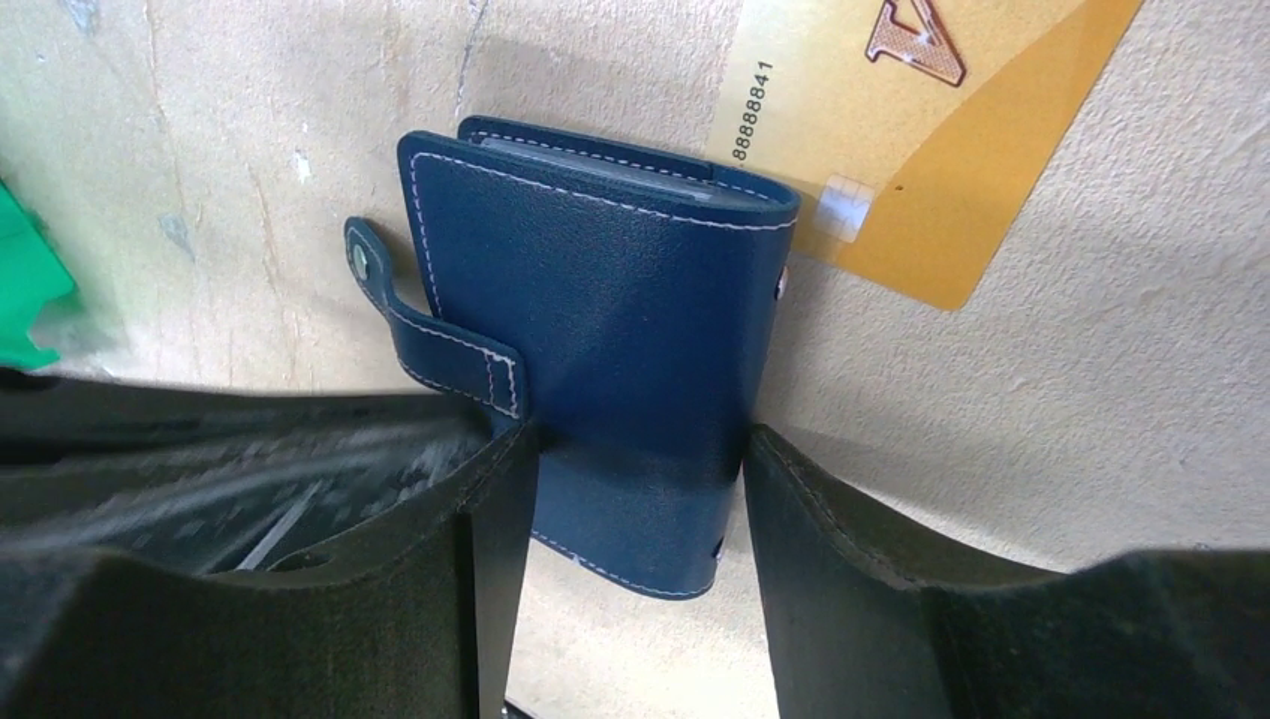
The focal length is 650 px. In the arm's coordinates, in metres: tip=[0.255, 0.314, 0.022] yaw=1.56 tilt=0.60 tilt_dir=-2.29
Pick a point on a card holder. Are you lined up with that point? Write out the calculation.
Card holder: pixel (599, 285)
Going straight down, the gripper lands at: (640, 436)
Gap right in the image ≈ 0.000 m
Gap up in the image ≈ 0.042 m
Image right, in the arm's axes = (cos(yaw), sin(yaw)) = (cos(1.56), sin(1.56)) = (0.011, 1.000)
Image up, in the arm's axes = (-sin(yaw), cos(yaw)) = (-1.000, 0.011)
Move = gap right * image right + gap up * image up = 0.000 * (0.011, 1.000) + 0.042 * (-1.000, 0.011) = (-0.042, 0.000) m
Goal = tip + move = (0.255, 0.314) + (-0.042, 0.000) = (0.213, 0.314) m
Length of the move = sqrt((-0.042)^2 + 0.000^2) = 0.042 m
Lined up (within 0.02 m)? 0.042 >= 0.02, so no
